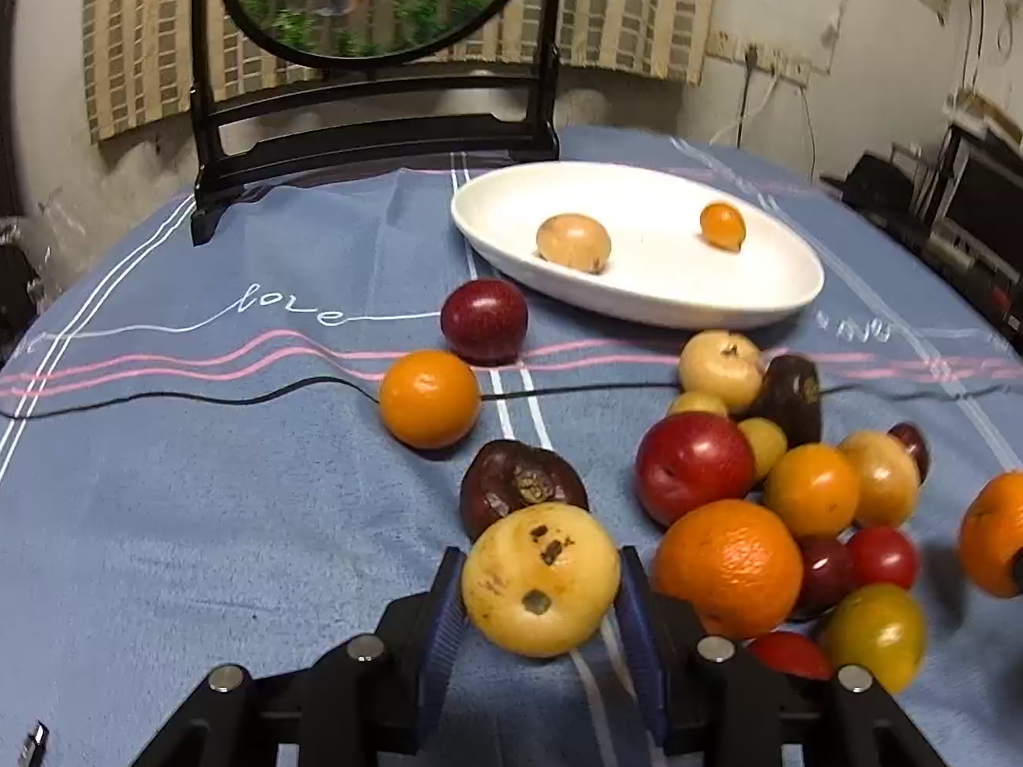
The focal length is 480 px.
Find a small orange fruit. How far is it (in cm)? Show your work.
Pixel: (428, 394)
Edge pixels: (379, 399), (480, 399)
Span in pixels = 480 - 379 = 101 px
Real span ~ 3.7 cm
Distance from the camera = focal length * real span / span in pixels = 480 * 3.7 / 101 = 17.6 cm
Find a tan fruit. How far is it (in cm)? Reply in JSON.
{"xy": [540, 580], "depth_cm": 10.1}
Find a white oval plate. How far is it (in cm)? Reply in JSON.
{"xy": [661, 279], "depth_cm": 28.3}
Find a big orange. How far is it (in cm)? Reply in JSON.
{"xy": [730, 559], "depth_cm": 11.4}
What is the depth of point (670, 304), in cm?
20.8
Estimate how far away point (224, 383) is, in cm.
19.0
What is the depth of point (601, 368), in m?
0.220
